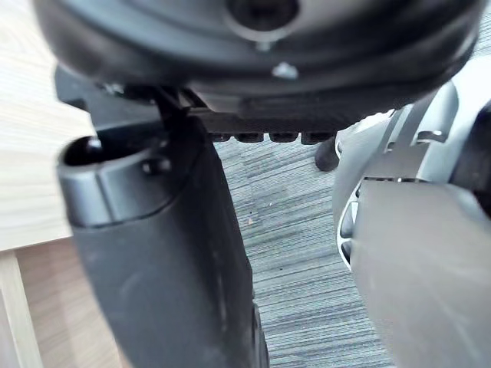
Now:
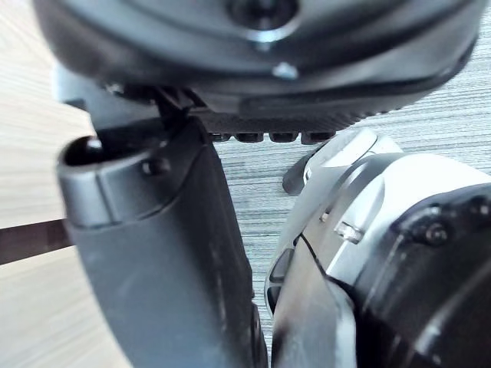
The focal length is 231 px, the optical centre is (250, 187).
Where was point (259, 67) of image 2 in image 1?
moved
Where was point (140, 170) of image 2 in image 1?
on the gripper
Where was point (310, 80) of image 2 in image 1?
on the gripper
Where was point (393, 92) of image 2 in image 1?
on the gripper
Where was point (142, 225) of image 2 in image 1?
moved
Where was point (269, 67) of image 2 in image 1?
moved
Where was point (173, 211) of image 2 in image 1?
on the gripper
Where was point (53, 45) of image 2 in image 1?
on the gripper
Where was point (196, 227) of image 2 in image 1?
on the gripper
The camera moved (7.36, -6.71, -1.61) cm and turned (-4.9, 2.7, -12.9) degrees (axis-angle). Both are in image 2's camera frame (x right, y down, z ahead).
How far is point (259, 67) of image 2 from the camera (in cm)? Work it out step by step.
Match in image 1: it moved, so can't triangulate
Depth ≈ 4.7 cm
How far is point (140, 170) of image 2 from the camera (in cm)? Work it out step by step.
Match in image 1: it moves with the camera, so can't triangulate
Depth ≈ 4.5 cm
